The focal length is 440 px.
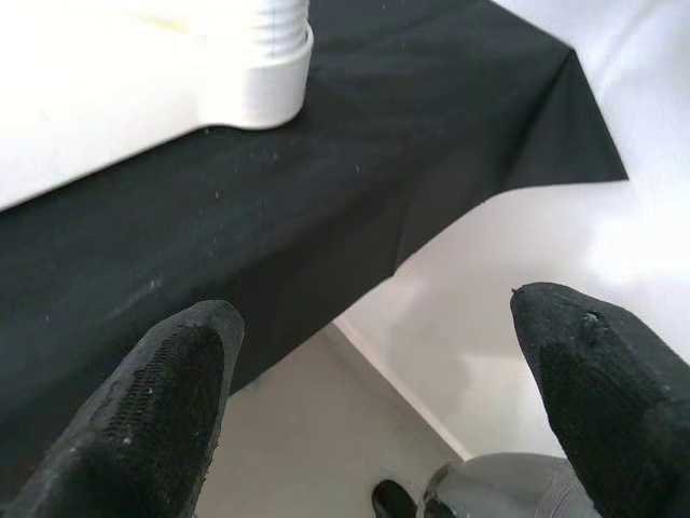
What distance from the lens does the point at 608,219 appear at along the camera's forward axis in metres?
0.38

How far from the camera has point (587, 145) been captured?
0.35 m

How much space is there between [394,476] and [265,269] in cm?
71.4

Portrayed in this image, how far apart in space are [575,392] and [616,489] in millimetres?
15

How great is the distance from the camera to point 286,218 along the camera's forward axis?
191 mm

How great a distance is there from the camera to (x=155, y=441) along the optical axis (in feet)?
0.21

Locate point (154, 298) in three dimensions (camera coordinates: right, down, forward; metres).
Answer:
(-0.069, 0.014, 0.156)

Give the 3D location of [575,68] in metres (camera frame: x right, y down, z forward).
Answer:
(0.175, -0.146, 0.336)

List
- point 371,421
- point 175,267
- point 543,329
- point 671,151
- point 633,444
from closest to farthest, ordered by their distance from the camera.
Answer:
point 633,444 → point 543,329 → point 175,267 → point 671,151 → point 371,421

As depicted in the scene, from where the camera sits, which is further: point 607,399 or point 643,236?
point 643,236

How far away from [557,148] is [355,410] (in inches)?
23.99

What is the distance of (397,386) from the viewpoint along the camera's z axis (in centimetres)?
84.7

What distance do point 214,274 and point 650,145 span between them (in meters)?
0.33

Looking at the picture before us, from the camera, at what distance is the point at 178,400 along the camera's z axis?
0.07 meters

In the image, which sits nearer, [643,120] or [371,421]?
[643,120]

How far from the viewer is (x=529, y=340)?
0.302 ft

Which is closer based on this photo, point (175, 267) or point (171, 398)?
point (171, 398)

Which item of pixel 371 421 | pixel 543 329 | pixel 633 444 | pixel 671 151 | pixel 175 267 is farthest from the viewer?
pixel 371 421

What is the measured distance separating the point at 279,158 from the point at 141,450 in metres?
0.17

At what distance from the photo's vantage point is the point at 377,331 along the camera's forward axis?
83.4 centimetres

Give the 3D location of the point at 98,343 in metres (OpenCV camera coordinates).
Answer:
(-0.082, 0.028, 0.144)

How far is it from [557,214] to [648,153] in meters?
0.09

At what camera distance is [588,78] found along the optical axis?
332mm
